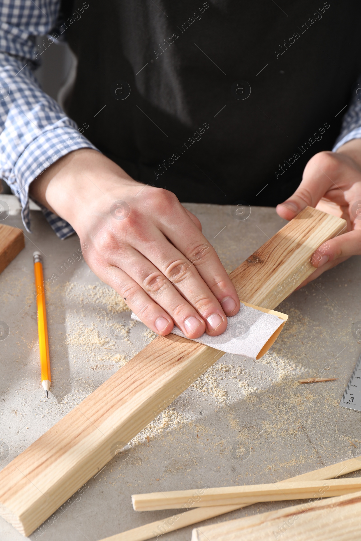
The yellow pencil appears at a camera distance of 53 centimetres.
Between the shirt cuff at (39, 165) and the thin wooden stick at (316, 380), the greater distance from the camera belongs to the shirt cuff.
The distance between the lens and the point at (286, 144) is 76 centimetres.
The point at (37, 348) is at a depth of 52 centimetres.
